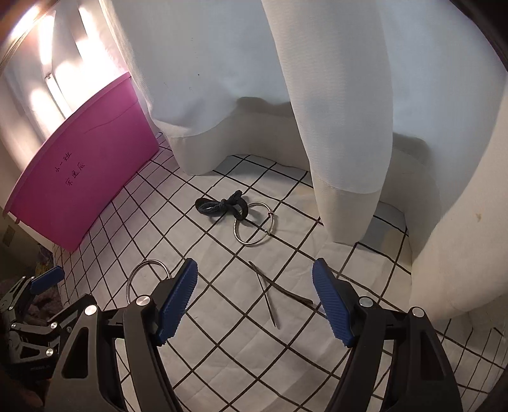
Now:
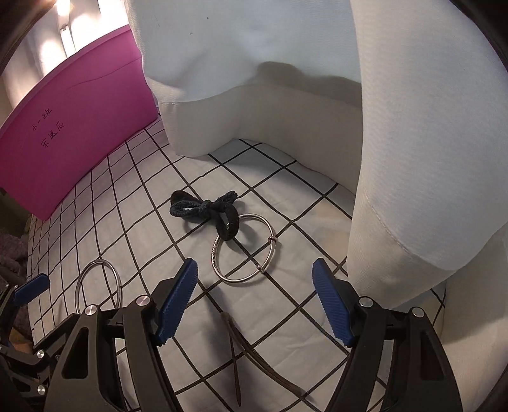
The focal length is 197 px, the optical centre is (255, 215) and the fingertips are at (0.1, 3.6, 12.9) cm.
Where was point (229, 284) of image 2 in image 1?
[249, 246]
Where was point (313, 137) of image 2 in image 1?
[284, 144]
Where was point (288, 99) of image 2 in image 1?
[261, 121]
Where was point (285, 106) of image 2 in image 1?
[260, 127]
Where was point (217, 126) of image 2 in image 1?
[216, 149]
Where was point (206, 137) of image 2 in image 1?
[209, 158]
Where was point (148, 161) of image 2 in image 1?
[166, 184]
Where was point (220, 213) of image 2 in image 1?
[234, 206]
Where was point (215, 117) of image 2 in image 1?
[214, 143]
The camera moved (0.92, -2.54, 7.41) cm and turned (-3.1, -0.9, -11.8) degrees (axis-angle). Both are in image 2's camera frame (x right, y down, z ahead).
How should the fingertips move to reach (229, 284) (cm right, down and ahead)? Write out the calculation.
Same point in image 1: (249, 246)
Lens distortion: small
With the camera's turn undone = (249, 246) rotated by (3.1, 0.9, 11.8) degrees = (247, 234)
Disparity in y = 234 - 284 = -50 px
Pixels from centre = 234 - 215 = 19 px
Depth = (focal length * move down - pixels from centre * move ahead) / disparity = (197 * (-2.54) - 19 * 7.41) / (-50) = (-500.38 - 140.79) / (-50) = -641.17 / (-50) = 12.8 cm
Right of the camera ~ -1.8 cm
Down from the camera ~ 4.7 cm
Offset = (right, down, depth) - fingertips = (-1.8, 4.7, 12.8) - (0.1, 3.6, 12.9) = (-1.9, 1.1, -0.1) cm
If I closed now, would that point be between the fingertips? maybe
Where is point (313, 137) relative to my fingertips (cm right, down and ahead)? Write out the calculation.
Same point in image 1: (284, 144)
Lens distortion: too large to triangulate
Depth ~ 14.9 cm
Right of the camera ~ 4.9 cm
Down from the camera ~ -6.5 cm
Offset = (right, down, depth) - fingertips = (4.9, -6.5, 14.9) - (0.1, 3.6, 12.9) = (4.8, -10.1, 2.0) cm
If I closed now, would that point be between the fingertips? no
